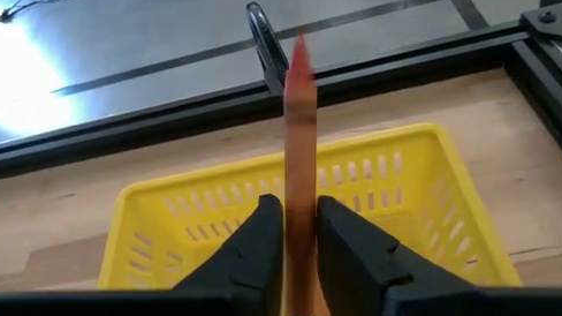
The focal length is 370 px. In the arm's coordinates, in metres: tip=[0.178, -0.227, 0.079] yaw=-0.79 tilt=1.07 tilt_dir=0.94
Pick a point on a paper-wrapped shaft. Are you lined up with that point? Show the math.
Paper-wrapped shaft: at (298, 187)
Going straight down, the gripper lands at: (304, 210)
Error right in the image ≈ 0.002 m
Error up in the image ≈ -0.004 m
Image right, in the arm's axes = (cos(yaw), sin(yaw)) = (cos(-0.79), sin(-0.79)) = (0.704, -0.710)
Image up, in the arm's axes = (-sin(yaw), cos(yaw)) = (0.710, 0.704)
Move = error right * image right + error up * image up = 0.002 * (0.704, -0.710) + (-0.004) * (0.710, 0.704) = (-0.001, -0.004) m
Goal = tip + move = (0.178, -0.227) + (-0.001, -0.004) = (0.177, -0.231) m
Length of the move = sqrt((-0.001)^2 + (-0.004)^2) = 0.004 m
Lined up (within 0.02 m)? 0.004 < 0.02, so yes
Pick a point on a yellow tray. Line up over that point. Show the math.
Yellow tray: at (182, 217)
Going straight down, the gripper lands at: (304, 210)
Error right in the image ≈ -0.074 m
Error up in the image ≈ 0.039 m
Image right, in the arm's axes = (cos(yaw), sin(yaw)) = (cos(-0.79), sin(-0.79)) = (0.704, -0.710)
Image up, in the arm's axes = (-sin(yaw), cos(yaw)) = (0.710, 0.704)
Move = error right * image right + error up * image up = -0.074 * (0.704, -0.710) + 0.039 * (0.710, 0.704) = (-0.024, 0.080) m
Goal = tip + move = (0.178, -0.227) + (-0.024, 0.080) = (0.154, -0.147) m
Length of the move = sqrt((-0.024)^2 + 0.080^2) = 0.084 m
Lined up already (within 0.02 m)? 0.084 >= 0.02, so no
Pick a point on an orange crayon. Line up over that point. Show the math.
Orange crayon: at (302, 113)
Going straight down, the gripper lands at: (304, 210)
Error right in the image ≈ 0.007 m
Error up in the image ≈ 0.009 m
Image right, in the arm's axes = (cos(yaw), sin(yaw)) = (cos(-0.79), sin(-0.79)) = (0.704, -0.710)
Image up, in the arm's axes = (-sin(yaw), cos(yaw)) = (0.710, 0.704)
Move = error right * image right + error up * image up = 0.007 * (0.704, -0.710) + 0.009 * (0.710, 0.704) = (0.011, 0.001) m
Goal = tip + move = (0.178, -0.227) + (0.011, 0.001) = (0.189, -0.226) m
Length of the move = sqrt(0.011^2 + 0.001^2) = 0.011 m
Lined up already (within 0.02 m)? 0.011 < 0.02, so yes
